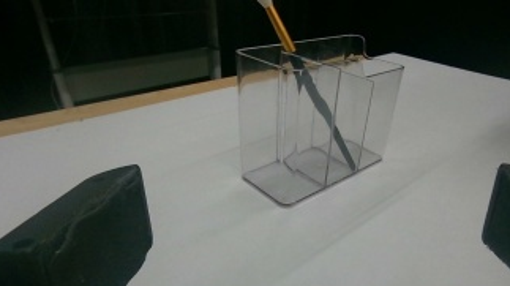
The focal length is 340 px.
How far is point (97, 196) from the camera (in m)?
0.07
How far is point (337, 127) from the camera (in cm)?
25.5
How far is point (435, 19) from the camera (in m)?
0.99
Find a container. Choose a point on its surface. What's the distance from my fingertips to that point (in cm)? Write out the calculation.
Where the fingertips would meet: pixel (307, 174), depth ~ 10.8 cm
Container: pixel (316, 119), depth ~ 24.6 cm
Forward = object depth - fingertip depth = 24.6 - 10.8 = 13.8 cm
Right of the fingertips ~ 1.3 cm
Down from the fingertips ~ -4.6 cm
Total distance = sqrt(forward**2 + right**2 + down**2) = sqrt(13.8**2 + 1.3**2 + (-4.6)**2) = 14.6 cm
